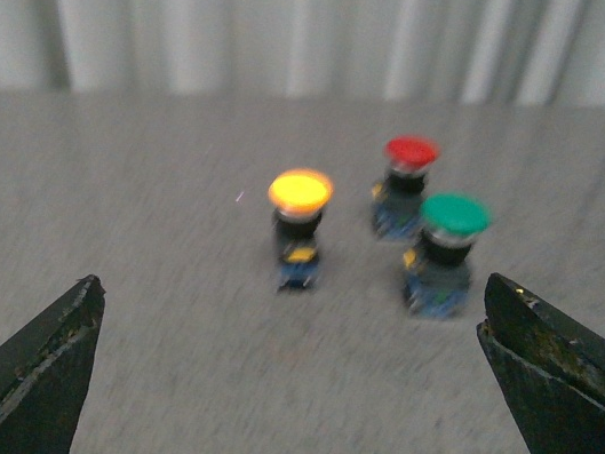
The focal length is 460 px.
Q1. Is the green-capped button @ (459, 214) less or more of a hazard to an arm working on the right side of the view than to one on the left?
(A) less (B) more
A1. (B)

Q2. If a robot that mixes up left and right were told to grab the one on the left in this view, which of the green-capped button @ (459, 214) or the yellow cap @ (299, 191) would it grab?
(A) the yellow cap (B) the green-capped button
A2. (B)

